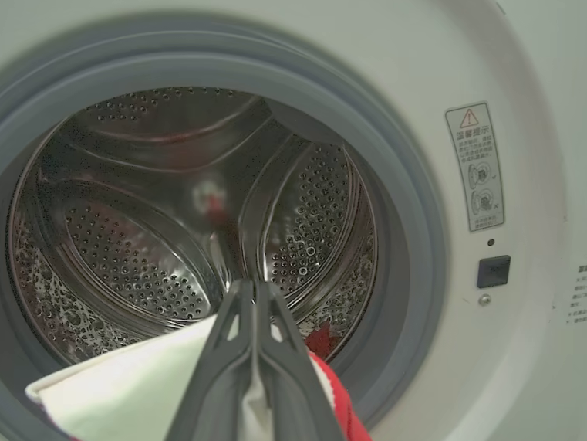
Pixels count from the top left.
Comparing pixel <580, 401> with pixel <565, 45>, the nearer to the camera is pixel <565, 45>.
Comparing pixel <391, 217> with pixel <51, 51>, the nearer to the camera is pixel <51, 51>.
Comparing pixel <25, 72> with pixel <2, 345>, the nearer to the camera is pixel <25, 72>.
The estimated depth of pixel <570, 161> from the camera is 22.7 cm.
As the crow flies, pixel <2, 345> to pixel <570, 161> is 36.9 cm.
